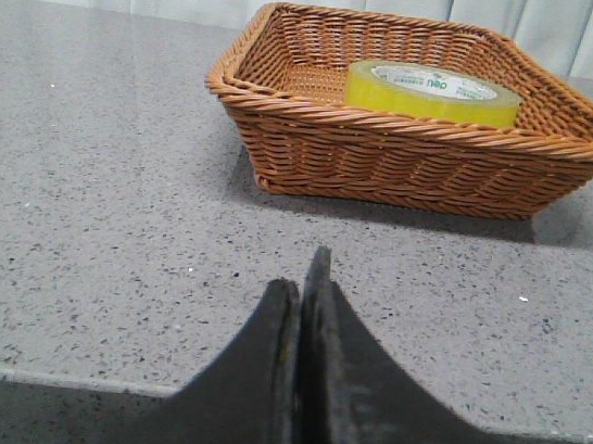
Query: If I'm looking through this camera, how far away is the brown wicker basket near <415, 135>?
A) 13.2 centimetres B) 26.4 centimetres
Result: B
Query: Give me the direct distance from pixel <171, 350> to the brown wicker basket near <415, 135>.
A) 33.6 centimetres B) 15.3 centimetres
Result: B
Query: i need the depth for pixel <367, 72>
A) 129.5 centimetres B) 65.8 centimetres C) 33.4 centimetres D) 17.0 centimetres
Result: C
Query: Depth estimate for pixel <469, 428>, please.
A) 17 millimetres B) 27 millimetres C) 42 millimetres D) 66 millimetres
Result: D
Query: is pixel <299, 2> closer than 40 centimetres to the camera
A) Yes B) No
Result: B
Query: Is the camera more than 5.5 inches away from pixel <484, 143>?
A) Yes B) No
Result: A
